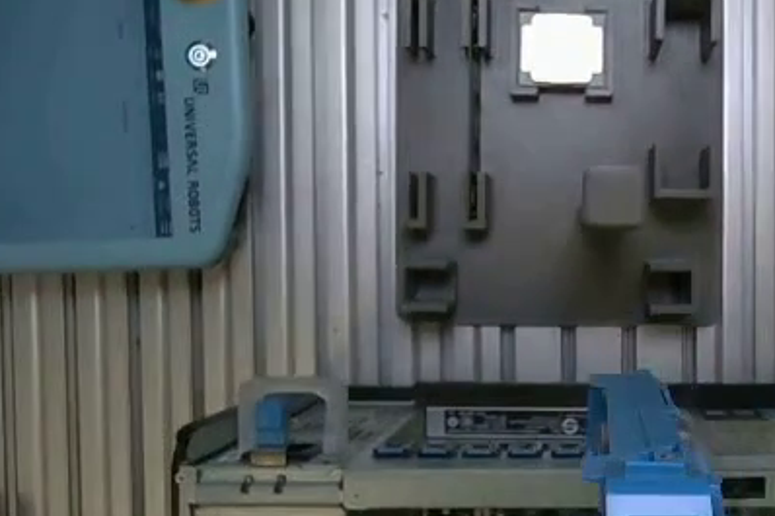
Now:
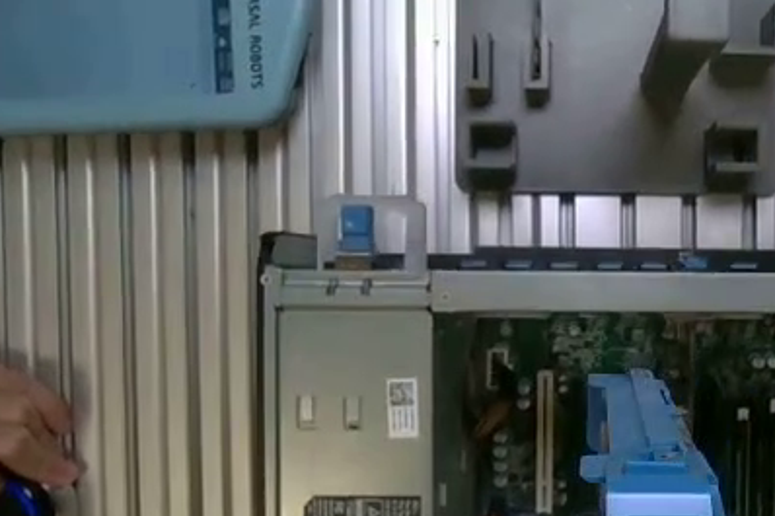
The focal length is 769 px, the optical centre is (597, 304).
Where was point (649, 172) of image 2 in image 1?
[588, 305]
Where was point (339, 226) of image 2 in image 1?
[255, 421]
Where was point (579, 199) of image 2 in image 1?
[519, 329]
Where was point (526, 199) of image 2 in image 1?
[468, 330]
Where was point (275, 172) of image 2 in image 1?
[218, 302]
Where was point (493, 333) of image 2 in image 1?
hidden
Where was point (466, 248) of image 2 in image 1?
[407, 380]
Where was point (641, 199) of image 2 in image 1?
[581, 329]
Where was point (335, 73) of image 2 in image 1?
[277, 207]
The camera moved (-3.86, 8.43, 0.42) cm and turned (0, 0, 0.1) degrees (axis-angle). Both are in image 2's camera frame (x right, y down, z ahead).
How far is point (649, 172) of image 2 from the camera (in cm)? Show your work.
In image 1: (588, 305)
Lens distortion: small
With the camera's turn undone = (588, 305) rotated by (0, 0, -0.1) degrees = (588, 305)
Parallax in y = 305 − 172 = 133 px
Pixels from centre = 305 − 304 = 1 px
Depth = (focal length × move down − pixels from centre × move ahead) / parallax = (769 × 8.43 − 1 × 0.42) / 133 = (6482.67 − 0.42) / 133 = 6482.25 / 133 = 48.7 cm
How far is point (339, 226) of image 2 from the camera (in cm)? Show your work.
In image 1: (255, 421)
Lens distortion: small
With the camera's turn undone = (255, 421) rotated by (0, 0, -0.1) degrees = (255, 422)
Parallax in y = 422 − 226 = 196 px
Pixels from centre = 422 − 304 = 118 px
Depth = (focal length × move down − pixels from centre × move ahead) / parallax = (769 × 8.43 − 118 × 0.42) / 196 = (6482.67 − 49.56) / 196 = 6433.11 / 196 = 32.8 cm
